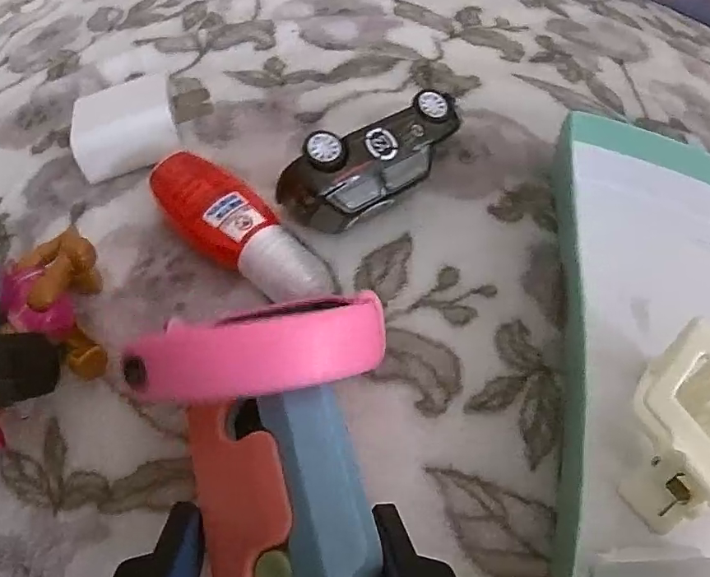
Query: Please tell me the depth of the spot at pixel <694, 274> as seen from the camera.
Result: about 16.8 cm
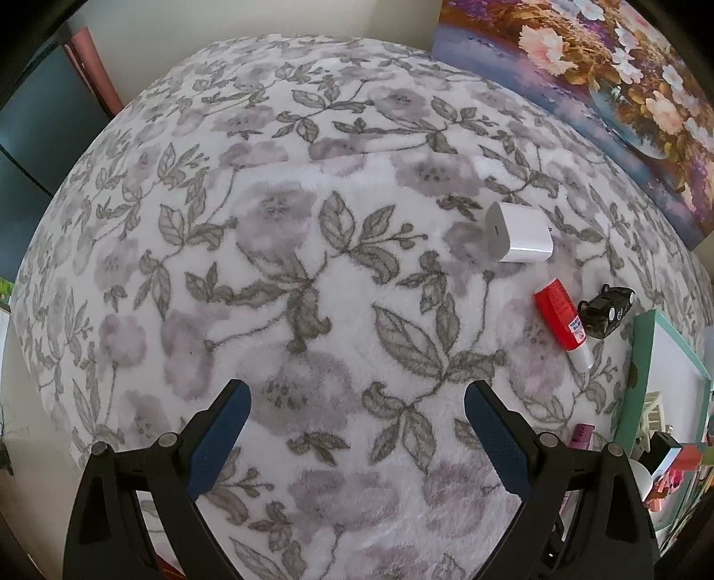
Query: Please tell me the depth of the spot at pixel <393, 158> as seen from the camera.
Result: about 19.9 cm
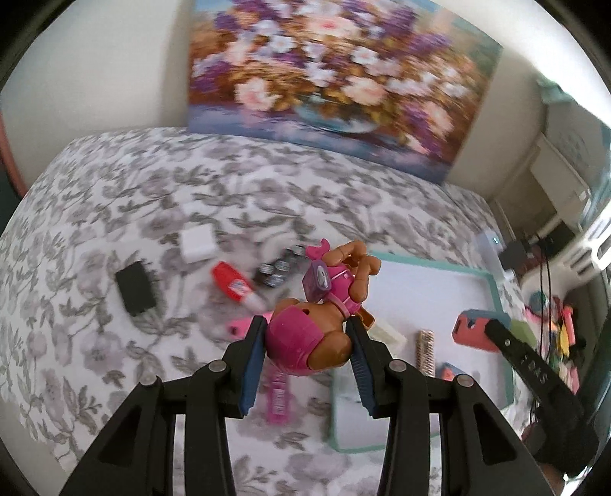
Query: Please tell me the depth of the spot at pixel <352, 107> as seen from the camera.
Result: about 36.9 cm
